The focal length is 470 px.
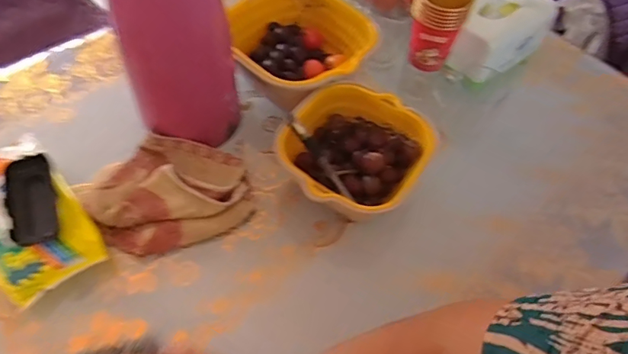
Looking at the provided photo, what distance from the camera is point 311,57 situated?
0.729 m

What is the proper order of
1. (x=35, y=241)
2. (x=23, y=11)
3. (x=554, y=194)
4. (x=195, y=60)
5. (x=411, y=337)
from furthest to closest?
(x=23, y=11)
(x=554, y=194)
(x=195, y=60)
(x=35, y=241)
(x=411, y=337)

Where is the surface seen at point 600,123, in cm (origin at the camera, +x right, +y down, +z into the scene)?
(43.5, -8.0, 71.1)

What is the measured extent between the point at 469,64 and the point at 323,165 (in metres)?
0.301

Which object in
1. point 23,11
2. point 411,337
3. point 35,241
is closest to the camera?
point 411,337

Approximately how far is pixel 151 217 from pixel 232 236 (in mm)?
99

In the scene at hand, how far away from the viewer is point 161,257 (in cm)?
55.3

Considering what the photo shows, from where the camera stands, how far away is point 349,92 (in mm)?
628

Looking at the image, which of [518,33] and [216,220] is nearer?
[216,220]

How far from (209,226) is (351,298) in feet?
0.621

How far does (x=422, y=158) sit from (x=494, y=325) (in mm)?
272

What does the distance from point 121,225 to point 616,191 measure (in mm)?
653

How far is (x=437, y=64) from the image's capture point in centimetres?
66.6

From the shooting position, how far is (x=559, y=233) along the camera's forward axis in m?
0.608

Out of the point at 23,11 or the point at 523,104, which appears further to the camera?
the point at 23,11

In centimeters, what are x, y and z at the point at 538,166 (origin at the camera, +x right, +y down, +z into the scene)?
(32.8, -1.5, 68.5)

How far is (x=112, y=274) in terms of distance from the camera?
1.769 ft

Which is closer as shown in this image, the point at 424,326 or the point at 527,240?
the point at 424,326

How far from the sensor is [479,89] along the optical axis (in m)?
0.716

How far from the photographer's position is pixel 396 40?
2.489 feet

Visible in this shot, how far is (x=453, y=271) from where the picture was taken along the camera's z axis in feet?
1.887

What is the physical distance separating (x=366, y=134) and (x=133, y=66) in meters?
0.296

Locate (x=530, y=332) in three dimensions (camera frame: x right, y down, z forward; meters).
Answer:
(0.148, 0.106, 0.320)
